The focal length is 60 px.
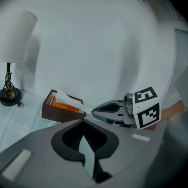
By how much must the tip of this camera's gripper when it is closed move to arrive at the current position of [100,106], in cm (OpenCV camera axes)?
(3.4, -0.7, 8.3)

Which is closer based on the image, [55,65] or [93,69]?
[55,65]

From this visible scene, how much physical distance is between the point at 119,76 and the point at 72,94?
1.206ft

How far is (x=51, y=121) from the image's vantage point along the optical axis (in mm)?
197

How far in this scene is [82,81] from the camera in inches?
12.42

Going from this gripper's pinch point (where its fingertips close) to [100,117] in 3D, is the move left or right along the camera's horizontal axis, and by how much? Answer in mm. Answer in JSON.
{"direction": "right", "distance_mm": 32}

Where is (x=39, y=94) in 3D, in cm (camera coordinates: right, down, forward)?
(-33.1, 0.6, 24.0)

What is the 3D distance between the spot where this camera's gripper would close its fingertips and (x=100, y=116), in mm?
61

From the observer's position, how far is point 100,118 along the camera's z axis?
168mm

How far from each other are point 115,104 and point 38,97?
40.3cm

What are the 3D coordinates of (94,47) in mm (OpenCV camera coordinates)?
(13, -246, 245)

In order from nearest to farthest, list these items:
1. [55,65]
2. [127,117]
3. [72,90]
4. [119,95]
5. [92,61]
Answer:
[127,117] < [55,65] < [92,61] < [72,90] < [119,95]

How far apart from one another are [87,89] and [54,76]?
21.4 centimetres

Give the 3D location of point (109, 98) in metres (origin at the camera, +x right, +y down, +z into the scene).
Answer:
(0.132, 0.039, 0.479)

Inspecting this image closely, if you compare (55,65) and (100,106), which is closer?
(100,106)

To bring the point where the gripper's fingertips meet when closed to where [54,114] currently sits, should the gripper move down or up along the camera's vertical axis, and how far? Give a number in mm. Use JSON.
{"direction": "down", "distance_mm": 36}

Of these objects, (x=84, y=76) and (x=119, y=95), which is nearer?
(x=84, y=76)

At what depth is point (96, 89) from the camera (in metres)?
0.38

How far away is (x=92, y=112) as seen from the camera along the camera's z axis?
17.9 cm

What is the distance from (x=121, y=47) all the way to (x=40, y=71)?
1.677 ft

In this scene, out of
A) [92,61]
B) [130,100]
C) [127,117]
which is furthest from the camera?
[92,61]

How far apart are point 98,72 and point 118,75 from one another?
0.542ft

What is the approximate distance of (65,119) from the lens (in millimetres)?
227

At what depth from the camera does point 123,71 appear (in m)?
0.39

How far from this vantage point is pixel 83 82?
12.58 inches

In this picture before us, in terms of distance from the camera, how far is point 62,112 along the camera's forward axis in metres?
0.20

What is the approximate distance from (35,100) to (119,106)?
40.6cm
